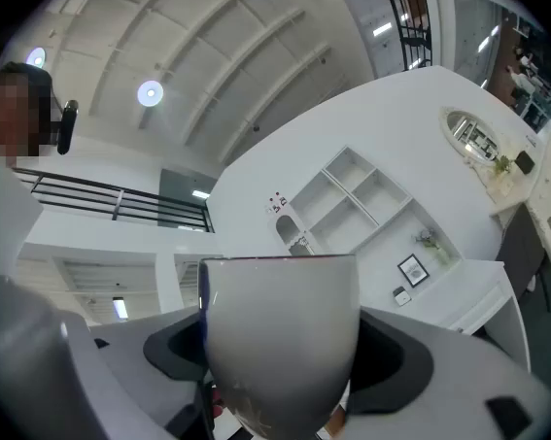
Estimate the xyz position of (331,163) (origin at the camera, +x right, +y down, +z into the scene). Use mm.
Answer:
(467, -478, 1144)

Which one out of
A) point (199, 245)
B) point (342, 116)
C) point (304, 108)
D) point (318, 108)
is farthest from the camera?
point (304, 108)

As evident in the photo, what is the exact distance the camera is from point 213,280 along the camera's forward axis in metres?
0.07

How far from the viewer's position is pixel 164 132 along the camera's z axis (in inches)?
131.98

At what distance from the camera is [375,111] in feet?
3.85

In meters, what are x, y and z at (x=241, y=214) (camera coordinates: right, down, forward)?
(-0.499, -0.087, 2.131)

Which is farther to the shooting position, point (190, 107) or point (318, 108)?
point (190, 107)

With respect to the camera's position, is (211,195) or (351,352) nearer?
(351,352)

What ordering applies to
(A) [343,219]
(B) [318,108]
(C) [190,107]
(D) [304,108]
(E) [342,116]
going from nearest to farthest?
(A) [343,219], (E) [342,116], (B) [318,108], (C) [190,107], (D) [304,108]

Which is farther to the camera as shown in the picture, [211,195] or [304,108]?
[304,108]

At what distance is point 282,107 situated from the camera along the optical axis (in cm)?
421.8

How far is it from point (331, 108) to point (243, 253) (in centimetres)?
221.8

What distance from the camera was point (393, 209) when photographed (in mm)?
975

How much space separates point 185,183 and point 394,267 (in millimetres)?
4574

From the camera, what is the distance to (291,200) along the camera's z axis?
130.6 cm

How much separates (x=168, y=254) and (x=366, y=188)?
2321mm

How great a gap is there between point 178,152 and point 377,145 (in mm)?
4682

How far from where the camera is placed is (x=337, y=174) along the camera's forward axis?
4.214ft

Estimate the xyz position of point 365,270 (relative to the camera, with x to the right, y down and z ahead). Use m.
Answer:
(0.723, 0.400, 1.013)

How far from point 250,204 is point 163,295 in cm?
157.4

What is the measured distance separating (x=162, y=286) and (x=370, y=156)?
257.3cm

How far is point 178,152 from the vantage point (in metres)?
3.60

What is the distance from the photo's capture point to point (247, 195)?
6.968 feet
